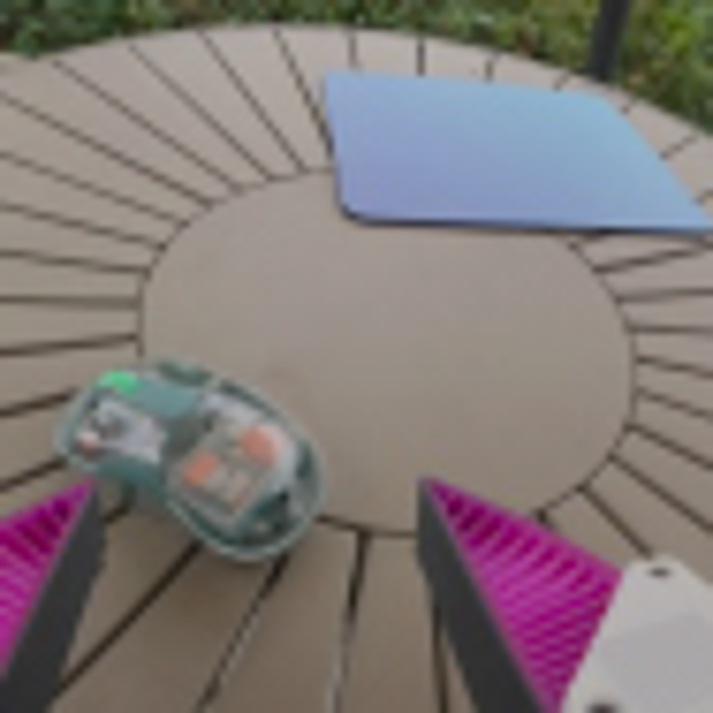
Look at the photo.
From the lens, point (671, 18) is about 1.443 m away.
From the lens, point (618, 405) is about 0.290 m away.
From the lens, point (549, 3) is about 1.400 m away.
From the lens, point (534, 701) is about 0.083 m away.
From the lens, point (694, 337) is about 0.329 m away.
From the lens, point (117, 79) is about 0.468 m away.
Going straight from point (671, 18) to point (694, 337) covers 1.548 m.
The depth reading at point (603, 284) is 0.351 m.
